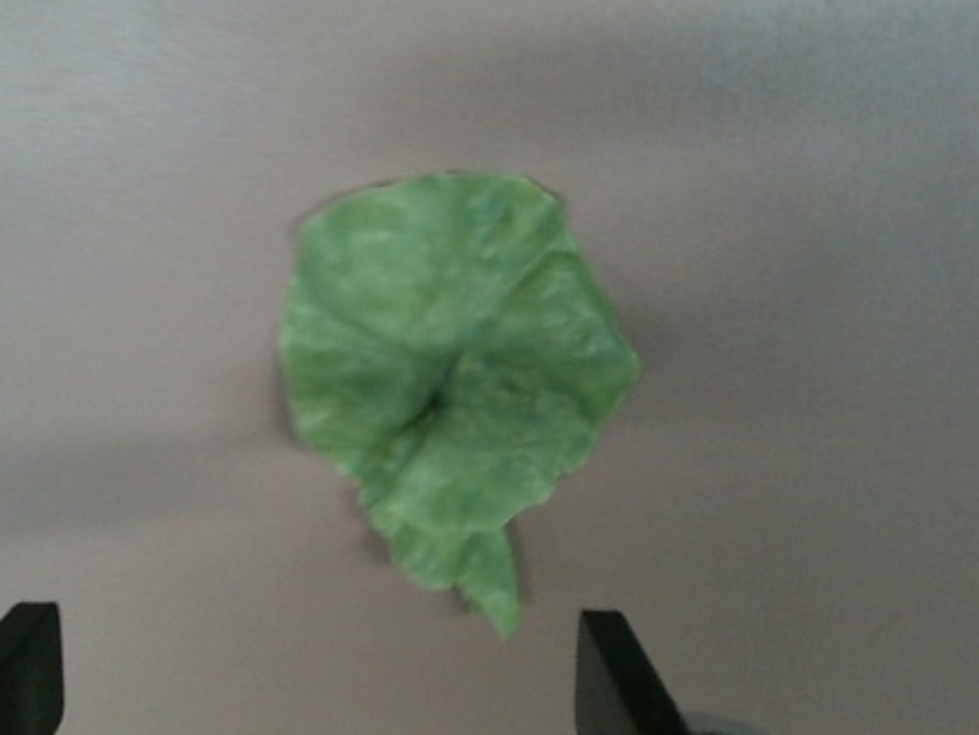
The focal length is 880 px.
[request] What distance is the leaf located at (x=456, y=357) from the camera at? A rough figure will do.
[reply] It's about 0.27m away.
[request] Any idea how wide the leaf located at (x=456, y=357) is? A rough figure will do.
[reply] Best guess: 0.11m.
